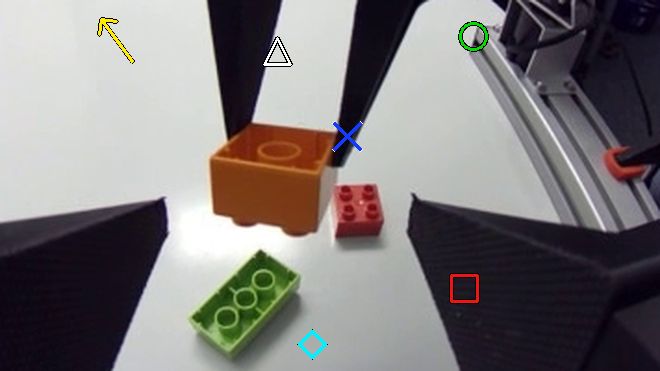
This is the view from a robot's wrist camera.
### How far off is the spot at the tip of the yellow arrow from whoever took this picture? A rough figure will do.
44 cm

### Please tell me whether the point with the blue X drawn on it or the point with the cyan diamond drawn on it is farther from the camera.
the point with the cyan diamond drawn on it

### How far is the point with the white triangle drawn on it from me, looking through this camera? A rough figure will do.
42 cm

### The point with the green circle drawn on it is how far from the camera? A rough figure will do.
48 cm

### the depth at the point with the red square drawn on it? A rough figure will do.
9 cm

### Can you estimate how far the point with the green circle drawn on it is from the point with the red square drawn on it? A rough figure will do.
46 cm

